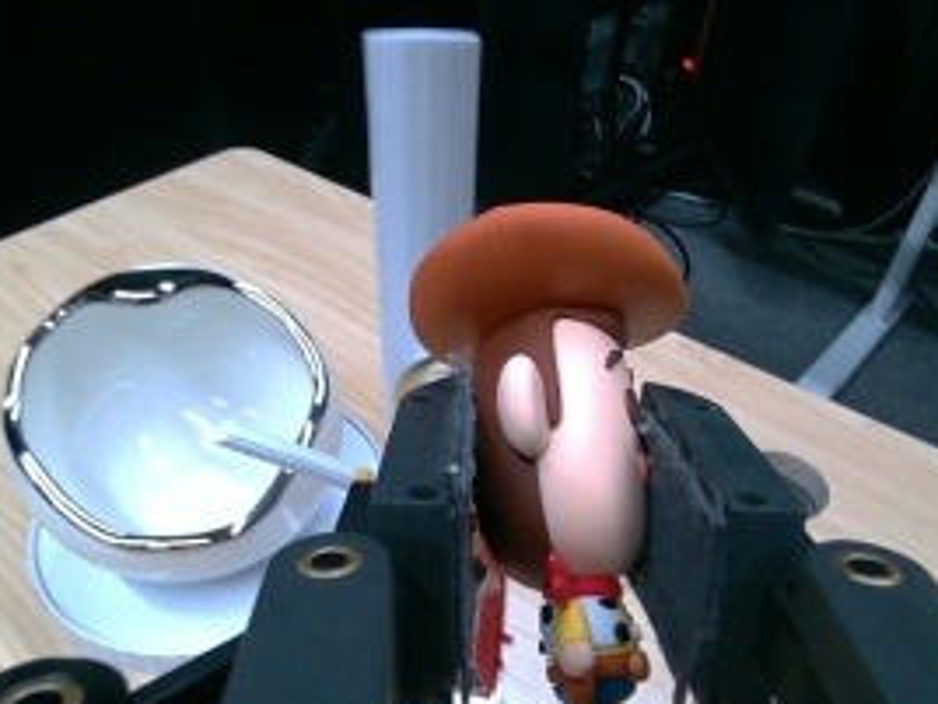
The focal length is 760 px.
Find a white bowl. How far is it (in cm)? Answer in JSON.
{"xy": [169, 359], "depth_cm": 35.0}
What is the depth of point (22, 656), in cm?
32.5
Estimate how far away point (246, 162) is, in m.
0.665
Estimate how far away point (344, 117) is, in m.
1.470
